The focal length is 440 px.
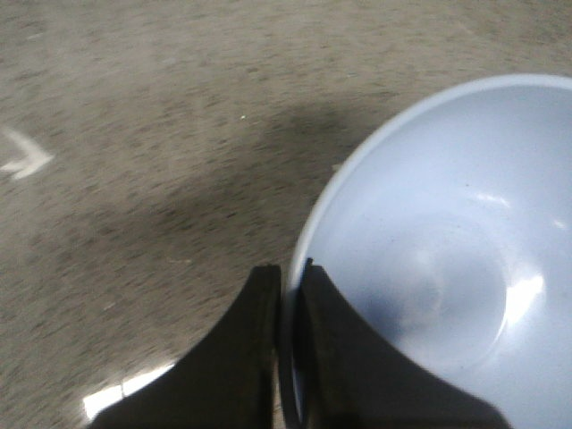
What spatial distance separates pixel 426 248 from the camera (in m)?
0.157

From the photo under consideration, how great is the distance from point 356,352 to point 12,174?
23.1 cm

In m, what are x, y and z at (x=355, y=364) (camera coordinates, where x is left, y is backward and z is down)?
(-0.011, -0.072, 0.028)

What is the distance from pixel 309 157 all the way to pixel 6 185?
167 mm

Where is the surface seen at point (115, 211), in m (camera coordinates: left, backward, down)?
(0.095, -0.244, 0.009)

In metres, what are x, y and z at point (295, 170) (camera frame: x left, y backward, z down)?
(-0.005, -0.264, -0.015)

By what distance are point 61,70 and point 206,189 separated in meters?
0.106

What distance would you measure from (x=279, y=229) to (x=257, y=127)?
0.063 metres

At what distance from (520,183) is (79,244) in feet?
0.697

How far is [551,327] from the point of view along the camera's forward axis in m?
0.157

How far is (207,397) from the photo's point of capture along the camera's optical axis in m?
0.062

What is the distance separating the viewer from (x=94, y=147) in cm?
24.6

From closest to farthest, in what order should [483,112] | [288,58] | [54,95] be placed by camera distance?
[483,112]
[54,95]
[288,58]

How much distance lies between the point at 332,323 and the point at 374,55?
9.19 inches

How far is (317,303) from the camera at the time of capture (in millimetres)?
94

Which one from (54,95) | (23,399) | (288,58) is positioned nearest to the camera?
(23,399)

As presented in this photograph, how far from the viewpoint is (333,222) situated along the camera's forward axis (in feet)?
0.454

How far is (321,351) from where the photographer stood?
75 mm

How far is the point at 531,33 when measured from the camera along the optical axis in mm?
306

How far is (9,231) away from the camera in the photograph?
23.3cm

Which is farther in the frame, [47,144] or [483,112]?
[47,144]

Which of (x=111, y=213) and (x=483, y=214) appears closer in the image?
(x=483, y=214)

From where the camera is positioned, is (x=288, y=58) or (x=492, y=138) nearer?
(x=492, y=138)
